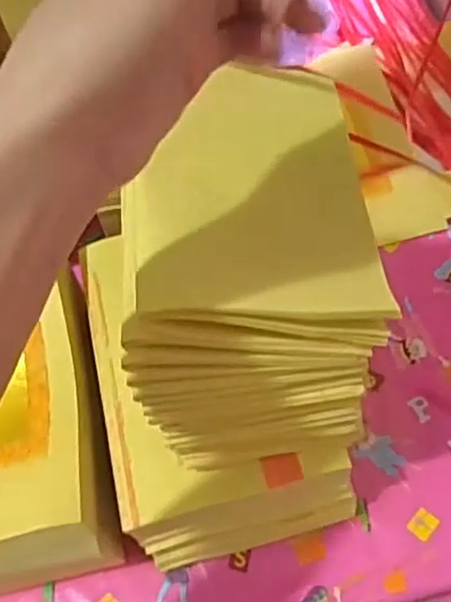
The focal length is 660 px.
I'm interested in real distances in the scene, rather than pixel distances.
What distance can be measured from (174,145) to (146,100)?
12.8cm

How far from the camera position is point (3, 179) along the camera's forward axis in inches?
7.23

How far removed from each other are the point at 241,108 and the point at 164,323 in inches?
5.20

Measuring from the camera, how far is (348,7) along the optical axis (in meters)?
0.756

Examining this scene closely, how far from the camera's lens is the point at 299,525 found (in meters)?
0.484

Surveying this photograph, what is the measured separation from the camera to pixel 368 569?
0.490 m

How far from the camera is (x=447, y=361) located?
56.2cm

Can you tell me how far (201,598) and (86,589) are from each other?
0.088 m

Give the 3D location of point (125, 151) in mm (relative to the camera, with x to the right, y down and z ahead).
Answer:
(-30, -45, 202)

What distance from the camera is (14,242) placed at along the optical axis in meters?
0.196

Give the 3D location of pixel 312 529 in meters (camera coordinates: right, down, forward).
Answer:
(0.066, 0.172, 0.495)

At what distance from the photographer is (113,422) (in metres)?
0.454

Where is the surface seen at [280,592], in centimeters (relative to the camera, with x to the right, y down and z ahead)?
(4.1, 21.7, 49.0)

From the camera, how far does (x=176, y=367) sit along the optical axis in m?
0.313

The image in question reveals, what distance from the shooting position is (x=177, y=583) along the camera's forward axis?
1.643 feet

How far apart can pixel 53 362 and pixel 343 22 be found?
20.41 inches

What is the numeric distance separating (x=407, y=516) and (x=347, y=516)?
0.050 meters

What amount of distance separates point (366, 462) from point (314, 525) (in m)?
0.069
